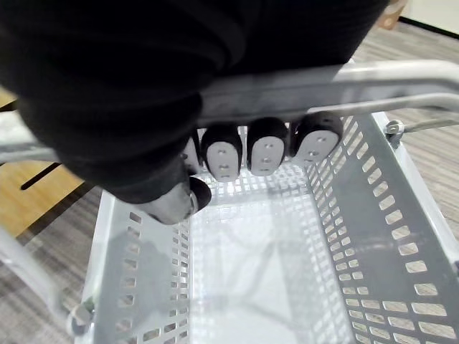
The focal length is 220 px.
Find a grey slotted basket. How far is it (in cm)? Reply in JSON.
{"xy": [337, 250], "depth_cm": 29.5}
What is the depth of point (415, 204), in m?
0.152
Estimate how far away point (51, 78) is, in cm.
4.2
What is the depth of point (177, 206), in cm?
9.1
